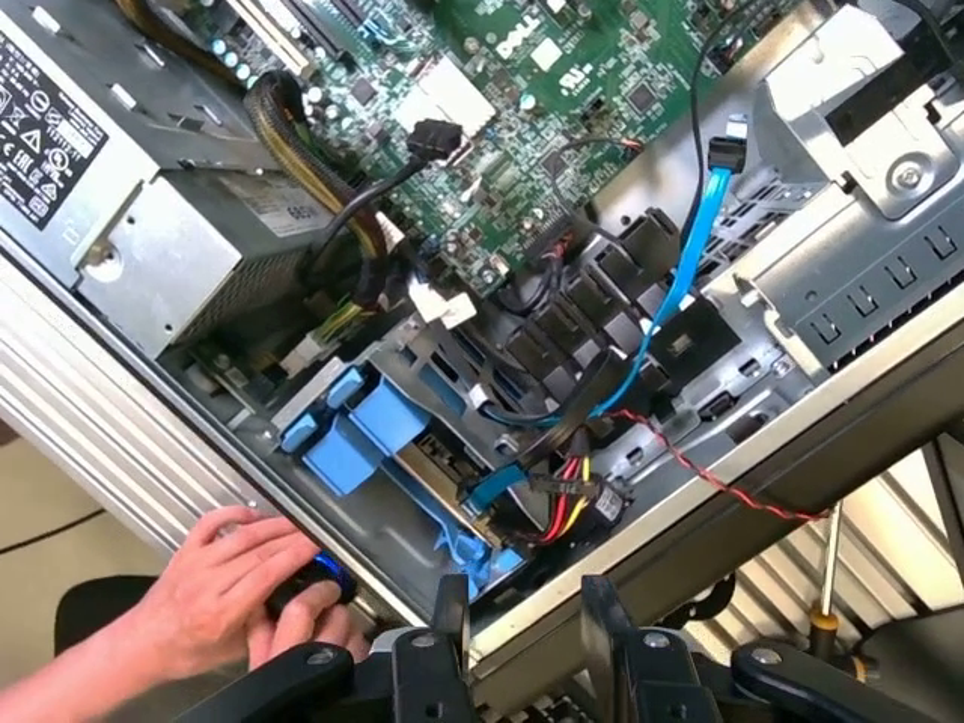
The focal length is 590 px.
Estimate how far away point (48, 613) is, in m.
1.410
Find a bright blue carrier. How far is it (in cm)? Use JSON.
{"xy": [378, 430], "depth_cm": 25.2}
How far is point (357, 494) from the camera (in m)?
0.295
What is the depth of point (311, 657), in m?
0.093
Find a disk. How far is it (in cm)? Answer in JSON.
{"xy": [440, 466], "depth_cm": 25.9}
